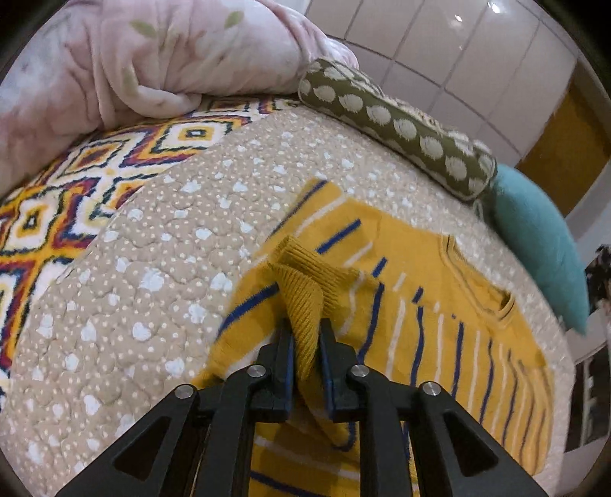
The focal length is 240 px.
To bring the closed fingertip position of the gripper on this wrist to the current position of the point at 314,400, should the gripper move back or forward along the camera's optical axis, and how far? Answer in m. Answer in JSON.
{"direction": "back", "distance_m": 0.036}

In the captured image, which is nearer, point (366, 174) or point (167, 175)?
point (167, 175)

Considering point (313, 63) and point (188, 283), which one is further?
point (313, 63)

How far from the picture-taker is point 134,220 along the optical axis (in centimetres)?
14.6

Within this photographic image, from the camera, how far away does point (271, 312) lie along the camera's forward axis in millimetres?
118

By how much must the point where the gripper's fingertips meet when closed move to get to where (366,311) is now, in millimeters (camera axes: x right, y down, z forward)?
(40, -7, 11)

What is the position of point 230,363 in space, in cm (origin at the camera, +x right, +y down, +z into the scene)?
(-3.4, 4.8, 10.3)

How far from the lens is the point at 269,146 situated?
258mm

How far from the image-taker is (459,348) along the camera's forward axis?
147 mm

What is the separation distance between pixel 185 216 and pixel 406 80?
192.9cm

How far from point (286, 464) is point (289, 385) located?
0.066m

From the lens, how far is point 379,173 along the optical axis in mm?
297

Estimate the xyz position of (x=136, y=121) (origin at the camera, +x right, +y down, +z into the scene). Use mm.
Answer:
(-242, -207, 232)

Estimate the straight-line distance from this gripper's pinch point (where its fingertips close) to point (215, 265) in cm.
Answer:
7.2

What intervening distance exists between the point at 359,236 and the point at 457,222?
0.764 feet

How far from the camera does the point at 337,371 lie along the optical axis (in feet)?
0.259

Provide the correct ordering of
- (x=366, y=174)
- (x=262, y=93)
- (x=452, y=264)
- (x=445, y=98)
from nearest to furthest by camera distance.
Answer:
(x=452, y=264), (x=366, y=174), (x=262, y=93), (x=445, y=98)

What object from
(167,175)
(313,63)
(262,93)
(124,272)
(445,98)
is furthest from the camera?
(445,98)

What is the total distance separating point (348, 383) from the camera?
74mm

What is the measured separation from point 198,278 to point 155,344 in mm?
52

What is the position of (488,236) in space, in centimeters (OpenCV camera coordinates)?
(31.0, -4.5, 29.6)

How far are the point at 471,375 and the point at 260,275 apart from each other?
0.176m

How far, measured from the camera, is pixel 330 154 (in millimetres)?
286

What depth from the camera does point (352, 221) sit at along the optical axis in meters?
0.169

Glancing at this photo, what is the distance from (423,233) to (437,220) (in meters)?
0.077

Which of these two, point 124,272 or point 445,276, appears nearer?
point 124,272

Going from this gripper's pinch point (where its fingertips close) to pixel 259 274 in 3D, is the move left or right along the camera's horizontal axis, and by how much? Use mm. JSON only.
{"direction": "left", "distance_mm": 24}
